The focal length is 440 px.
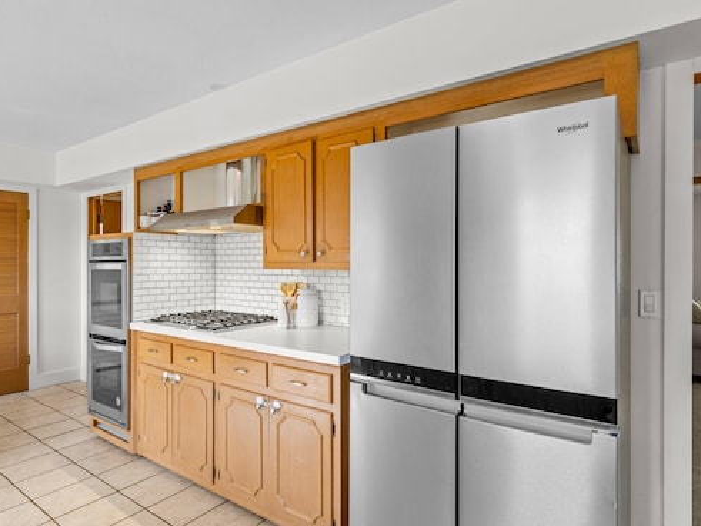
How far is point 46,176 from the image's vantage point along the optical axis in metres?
4.95

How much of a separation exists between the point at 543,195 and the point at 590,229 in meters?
0.18

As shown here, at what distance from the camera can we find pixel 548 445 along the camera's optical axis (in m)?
1.31

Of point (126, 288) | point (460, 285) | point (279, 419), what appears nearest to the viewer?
point (460, 285)

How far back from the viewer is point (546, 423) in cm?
134

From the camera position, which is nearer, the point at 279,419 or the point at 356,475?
the point at 356,475

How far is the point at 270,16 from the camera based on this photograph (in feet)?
6.95

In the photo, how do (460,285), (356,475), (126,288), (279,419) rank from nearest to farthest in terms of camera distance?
(460,285) → (356,475) → (279,419) → (126,288)

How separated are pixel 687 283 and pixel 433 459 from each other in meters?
1.28

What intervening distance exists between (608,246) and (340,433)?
1370 millimetres

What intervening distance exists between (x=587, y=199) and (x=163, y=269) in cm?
316

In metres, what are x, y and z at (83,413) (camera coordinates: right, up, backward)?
(-2.43, -1.38, -4.27)

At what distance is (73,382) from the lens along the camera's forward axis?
5.35 metres

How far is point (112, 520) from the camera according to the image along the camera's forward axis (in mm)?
2513

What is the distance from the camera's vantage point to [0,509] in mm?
2685

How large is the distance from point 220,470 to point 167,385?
2.28 ft

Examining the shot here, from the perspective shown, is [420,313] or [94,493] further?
[94,493]

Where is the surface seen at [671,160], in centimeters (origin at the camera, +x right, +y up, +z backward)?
(136, 43, -176)

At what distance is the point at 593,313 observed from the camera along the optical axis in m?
1.25

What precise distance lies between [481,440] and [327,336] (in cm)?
128

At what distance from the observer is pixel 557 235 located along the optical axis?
4.32 feet

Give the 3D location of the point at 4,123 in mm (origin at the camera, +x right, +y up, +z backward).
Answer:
(-2933, 1191, -4006)

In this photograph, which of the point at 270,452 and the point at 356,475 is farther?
the point at 270,452
